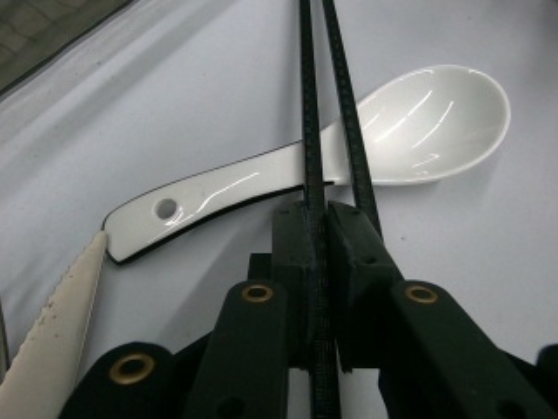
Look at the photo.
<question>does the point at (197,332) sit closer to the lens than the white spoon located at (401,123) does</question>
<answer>yes</answer>
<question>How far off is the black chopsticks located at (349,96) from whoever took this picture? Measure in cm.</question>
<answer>13.2 cm, roughly.</answer>
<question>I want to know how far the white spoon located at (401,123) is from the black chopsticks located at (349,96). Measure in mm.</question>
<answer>About 21 mm apart.</answer>
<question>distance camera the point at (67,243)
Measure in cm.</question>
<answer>11.1 cm.</answer>
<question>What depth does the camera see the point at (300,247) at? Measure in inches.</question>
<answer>About 3.2 in from the camera.</answer>
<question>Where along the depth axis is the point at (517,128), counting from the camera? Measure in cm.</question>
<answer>The point at (517,128) sits about 15.3 cm away.</answer>
